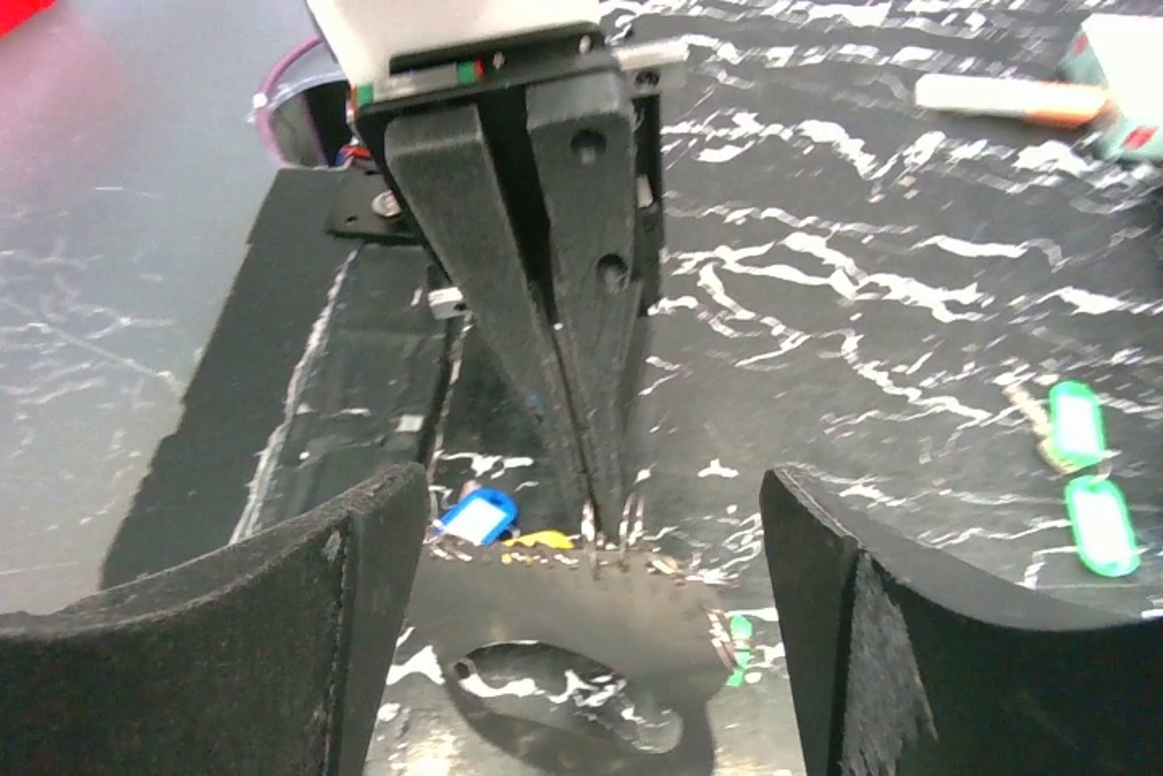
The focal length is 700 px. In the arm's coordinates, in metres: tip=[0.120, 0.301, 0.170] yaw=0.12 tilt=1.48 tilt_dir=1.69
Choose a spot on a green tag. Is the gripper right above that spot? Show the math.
Green tag: at (1095, 501)
Spot straight below the gripper: (594, 664)
Error right in the picture ≈ 0.230 m
Error up in the picture ≈ 0.070 m
Picture right, in the arm's axes = (cos(yaw), sin(yaw)) = (cos(0.12), sin(0.12)) = (0.993, 0.120)
Picture up, in the arm's axes = (-sin(yaw), cos(yaw)) = (-0.120, 0.993)
Move = error right * picture right + error up * picture up = 0.230 * (0.993, 0.120) + 0.070 * (-0.120, 0.993) = (0.220, 0.097) m
New position = tip + move = (0.120, 0.301) + (0.220, 0.097) = (0.340, 0.398) m
Length of the move = sqrt(0.220^2 + 0.097^2) = 0.240 m
Lined up (within 0.02 m)? 0.240 >= 0.02, so no
